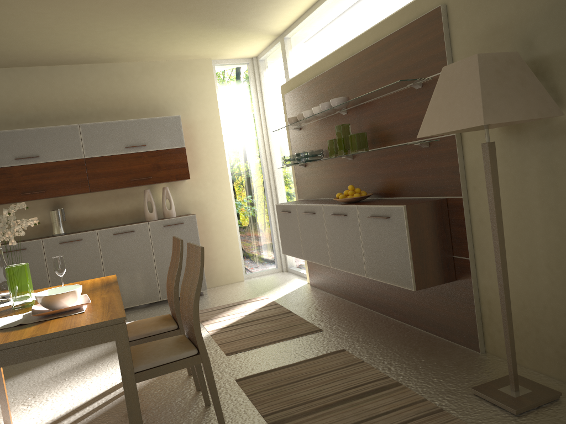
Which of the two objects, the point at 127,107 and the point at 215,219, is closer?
the point at 127,107

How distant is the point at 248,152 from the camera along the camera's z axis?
6.75 meters

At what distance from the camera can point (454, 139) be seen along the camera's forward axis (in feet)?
10.3

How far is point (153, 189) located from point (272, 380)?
3.62 metres

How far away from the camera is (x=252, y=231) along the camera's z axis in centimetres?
679

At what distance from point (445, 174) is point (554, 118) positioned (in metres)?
0.85

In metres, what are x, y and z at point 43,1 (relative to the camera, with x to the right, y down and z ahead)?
(-1.93, -1.70, 3.96)

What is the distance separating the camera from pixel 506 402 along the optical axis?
2508mm

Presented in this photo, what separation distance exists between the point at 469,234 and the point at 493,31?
4.06 feet

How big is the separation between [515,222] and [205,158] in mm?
4367

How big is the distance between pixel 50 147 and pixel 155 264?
1.77 meters

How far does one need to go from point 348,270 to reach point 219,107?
3444 mm

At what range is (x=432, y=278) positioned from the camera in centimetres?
327

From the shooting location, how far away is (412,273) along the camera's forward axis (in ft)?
10.5

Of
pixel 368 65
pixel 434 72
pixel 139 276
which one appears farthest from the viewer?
pixel 139 276

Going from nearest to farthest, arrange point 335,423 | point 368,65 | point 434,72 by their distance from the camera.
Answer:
point 335,423 → point 434,72 → point 368,65

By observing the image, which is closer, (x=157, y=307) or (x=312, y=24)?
(x=312, y=24)

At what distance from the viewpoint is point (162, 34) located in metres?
5.19

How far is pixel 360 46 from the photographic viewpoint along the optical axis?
406 cm

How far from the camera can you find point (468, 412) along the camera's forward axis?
8.30ft

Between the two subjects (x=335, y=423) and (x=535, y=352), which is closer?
(x=335, y=423)

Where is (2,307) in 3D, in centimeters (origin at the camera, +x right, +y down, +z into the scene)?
(-168, 57, 293)

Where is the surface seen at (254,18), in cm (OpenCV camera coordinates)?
(-30, -201, 509)
